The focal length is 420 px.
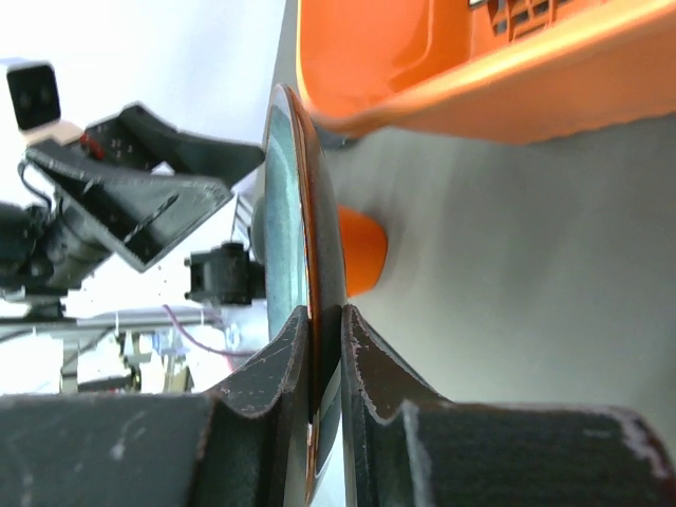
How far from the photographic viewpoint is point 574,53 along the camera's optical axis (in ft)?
0.388

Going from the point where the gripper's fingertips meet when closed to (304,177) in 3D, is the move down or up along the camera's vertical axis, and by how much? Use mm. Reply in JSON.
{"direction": "up", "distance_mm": 45}

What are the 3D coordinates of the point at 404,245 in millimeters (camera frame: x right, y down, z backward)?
(68, -12, -427)

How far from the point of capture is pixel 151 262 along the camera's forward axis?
27.9 centimetres

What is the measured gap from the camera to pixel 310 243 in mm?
126

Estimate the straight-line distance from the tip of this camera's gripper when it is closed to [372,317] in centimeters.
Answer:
33.0

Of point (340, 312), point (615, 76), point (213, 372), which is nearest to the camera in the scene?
point (340, 312)

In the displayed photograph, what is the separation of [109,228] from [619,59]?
0.279 m

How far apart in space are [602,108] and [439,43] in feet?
0.476

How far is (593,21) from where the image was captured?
0.359 feet

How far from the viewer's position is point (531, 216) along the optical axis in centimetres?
30.6

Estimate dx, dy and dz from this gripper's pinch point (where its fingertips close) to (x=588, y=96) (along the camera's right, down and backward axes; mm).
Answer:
(117, -92, -36)

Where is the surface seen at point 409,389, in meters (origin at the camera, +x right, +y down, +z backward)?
(0.013, 0.025, -0.077)

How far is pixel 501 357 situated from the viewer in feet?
1.069

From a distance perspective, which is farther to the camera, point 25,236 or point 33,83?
point 25,236

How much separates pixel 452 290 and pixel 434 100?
0.236m

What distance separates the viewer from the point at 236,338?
0.868 metres

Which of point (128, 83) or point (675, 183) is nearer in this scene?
point (675, 183)

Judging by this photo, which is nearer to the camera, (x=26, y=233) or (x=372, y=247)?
(x=26, y=233)

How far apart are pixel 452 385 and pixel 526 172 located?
0.626ft

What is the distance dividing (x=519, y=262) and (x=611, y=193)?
3.08 inches

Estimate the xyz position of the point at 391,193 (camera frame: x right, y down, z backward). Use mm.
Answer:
(58, -68, -448)

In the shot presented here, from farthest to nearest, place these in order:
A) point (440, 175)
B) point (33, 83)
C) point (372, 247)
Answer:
point (372, 247) → point (440, 175) → point (33, 83)

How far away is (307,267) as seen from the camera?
0.411 ft

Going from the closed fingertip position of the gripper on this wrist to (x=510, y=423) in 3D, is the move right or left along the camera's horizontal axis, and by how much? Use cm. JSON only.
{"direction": "right", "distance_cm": 1.7}

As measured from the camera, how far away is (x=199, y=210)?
0.268 meters

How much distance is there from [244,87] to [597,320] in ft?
2.362
